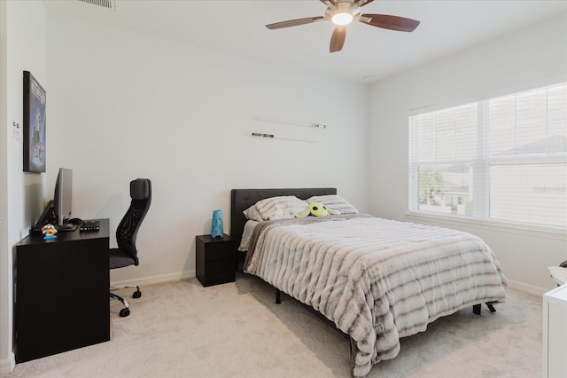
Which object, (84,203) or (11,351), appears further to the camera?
(84,203)

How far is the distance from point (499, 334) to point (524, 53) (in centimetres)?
288

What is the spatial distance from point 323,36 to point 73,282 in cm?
331

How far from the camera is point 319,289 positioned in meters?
2.07

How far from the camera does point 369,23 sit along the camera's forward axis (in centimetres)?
237

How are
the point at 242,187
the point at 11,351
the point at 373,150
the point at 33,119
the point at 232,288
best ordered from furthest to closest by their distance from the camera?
1. the point at 373,150
2. the point at 242,187
3. the point at 232,288
4. the point at 33,119
5. the point at 11,351

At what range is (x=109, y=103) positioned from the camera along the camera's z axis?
3061 millimetres

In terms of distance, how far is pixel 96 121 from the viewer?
3.00 m

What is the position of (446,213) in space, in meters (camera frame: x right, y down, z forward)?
(2.23, 0.33, 3.93)

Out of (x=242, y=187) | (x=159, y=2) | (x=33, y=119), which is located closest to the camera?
(x=33, y=119)

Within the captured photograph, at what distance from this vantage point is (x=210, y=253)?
319 centimetres

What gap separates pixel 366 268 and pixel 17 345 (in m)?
2.29

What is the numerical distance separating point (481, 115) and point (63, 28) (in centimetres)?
469

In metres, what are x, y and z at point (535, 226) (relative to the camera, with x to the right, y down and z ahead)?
(2.65, 0.40, 3.04)

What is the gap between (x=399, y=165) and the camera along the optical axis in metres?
4.54

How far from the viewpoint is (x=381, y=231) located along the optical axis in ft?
9.02

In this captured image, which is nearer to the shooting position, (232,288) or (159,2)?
(159,2)

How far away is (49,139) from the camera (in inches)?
110

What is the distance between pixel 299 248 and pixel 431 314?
3.46 feet

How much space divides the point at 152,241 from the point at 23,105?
174 centimetres

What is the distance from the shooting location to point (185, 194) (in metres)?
3.45

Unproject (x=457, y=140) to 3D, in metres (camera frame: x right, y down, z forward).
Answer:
(2.29, -0.63, 3.79)

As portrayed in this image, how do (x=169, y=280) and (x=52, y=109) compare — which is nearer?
(x=52, y=109)
